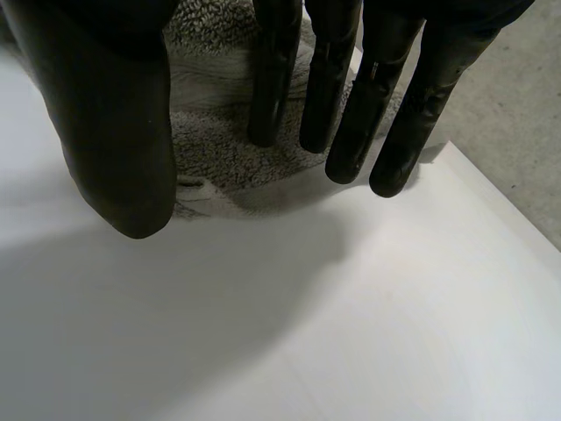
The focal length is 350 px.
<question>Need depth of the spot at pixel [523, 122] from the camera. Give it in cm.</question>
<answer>50cm.</answer>
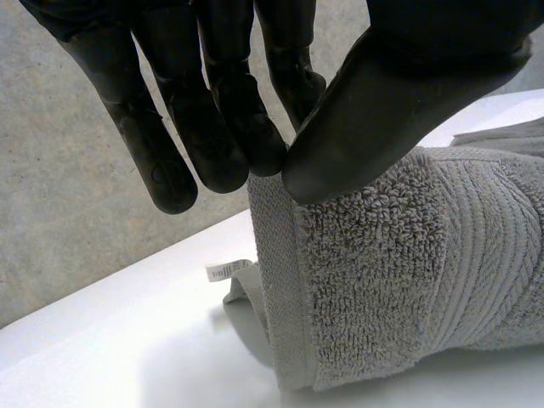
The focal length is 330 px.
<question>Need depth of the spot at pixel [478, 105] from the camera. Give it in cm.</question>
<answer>83cm.</answer>
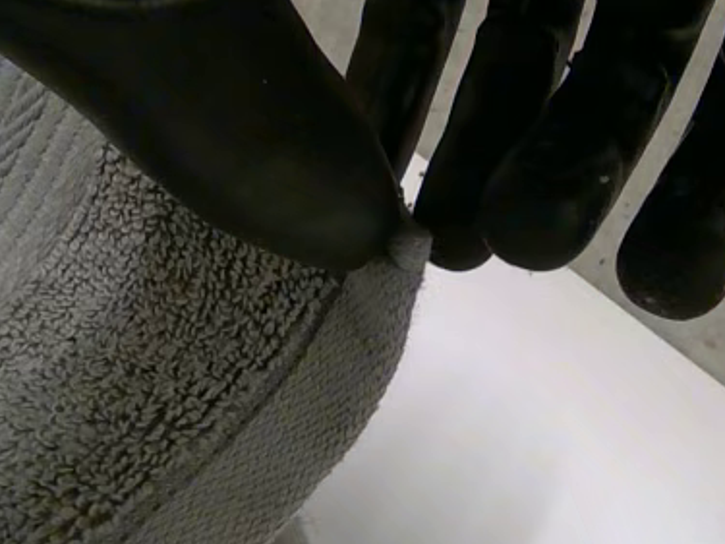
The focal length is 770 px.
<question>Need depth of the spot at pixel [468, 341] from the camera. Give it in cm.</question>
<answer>39cm.</answer>
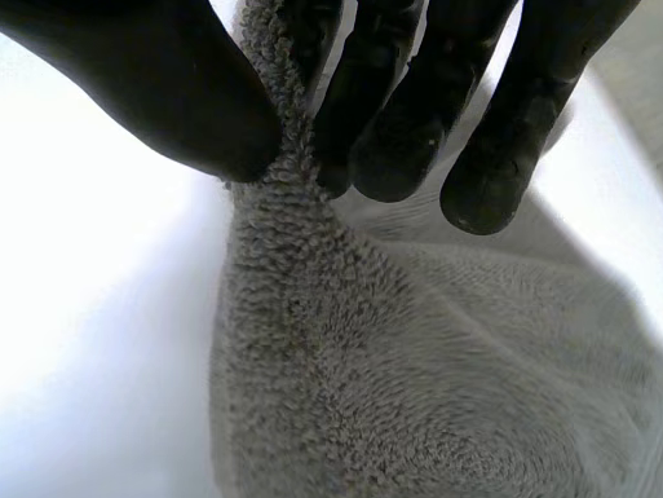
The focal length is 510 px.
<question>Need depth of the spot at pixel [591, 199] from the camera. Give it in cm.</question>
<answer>52cm.</answer>
